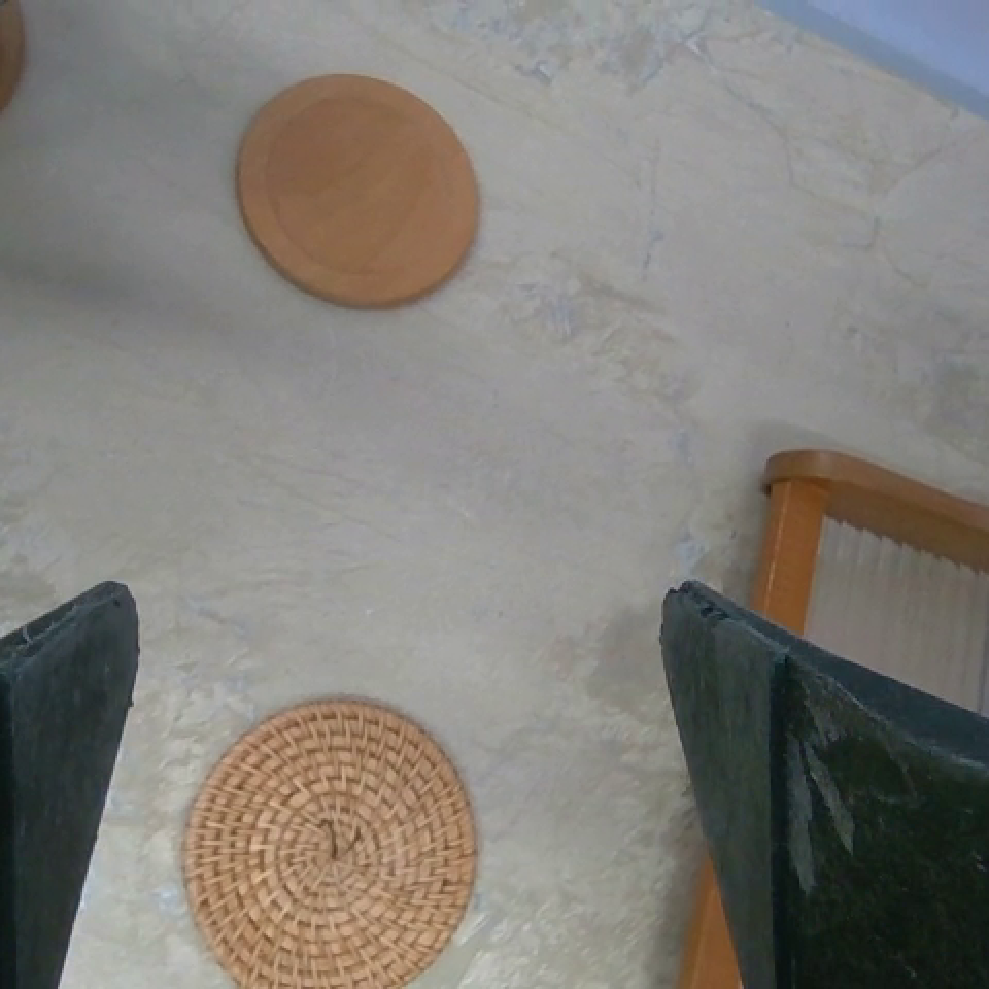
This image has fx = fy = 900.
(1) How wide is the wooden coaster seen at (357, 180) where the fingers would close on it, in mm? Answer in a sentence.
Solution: The true width of the wooden coaster seen at (357, 180) is 89 millimetres.
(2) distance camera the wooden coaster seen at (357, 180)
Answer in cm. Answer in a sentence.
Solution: The estimated depth of the wooden coaster seen at (357, 180) from the camera is 33.0 centimetres.
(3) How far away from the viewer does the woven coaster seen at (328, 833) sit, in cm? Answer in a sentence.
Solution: The woven coaster seen at (328, 833) has a depth from the camera of 29.6 centimetres.
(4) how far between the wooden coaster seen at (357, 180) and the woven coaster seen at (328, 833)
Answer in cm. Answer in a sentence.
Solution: Going straight from the wooden coaster seen at (357, 180) to the woven coaster seen at (328, 833) covers 23.1 centimetres.
